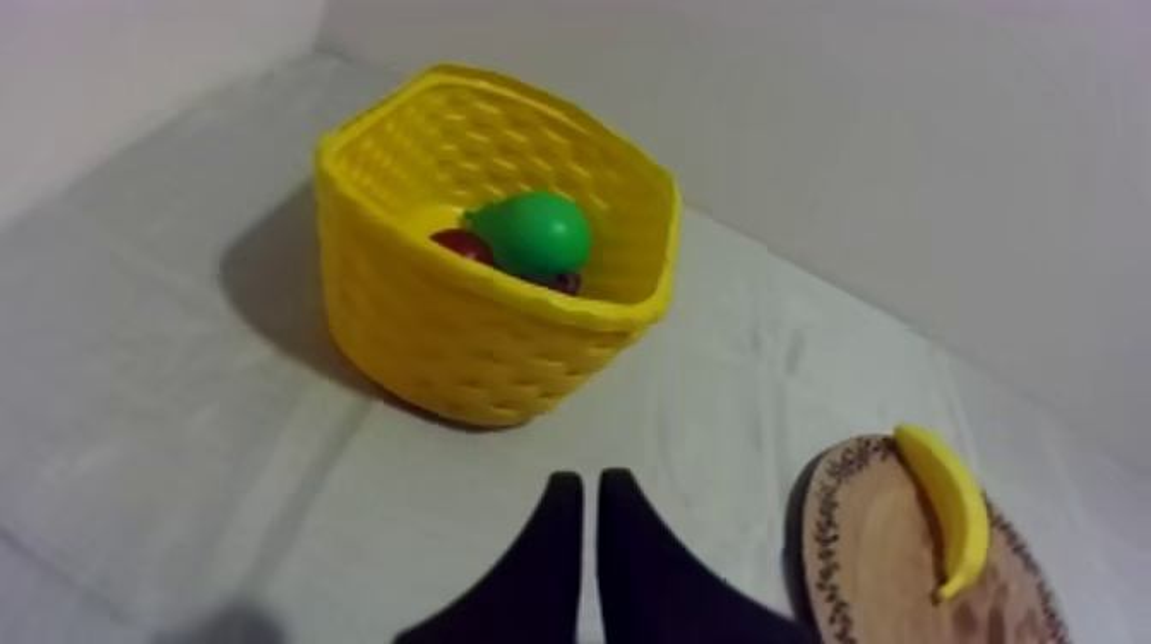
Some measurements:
I need the width of the green pear. In mm, please. Number only.
65

Between the green pear and the basket, which is further from where the shot was taken?
green pear

Using depth, how far is the basket near (447, 326) from the green pear near (536, 233) (mm)? Number only.
135

depth from camera for the board
In mm, please. Number only.
371

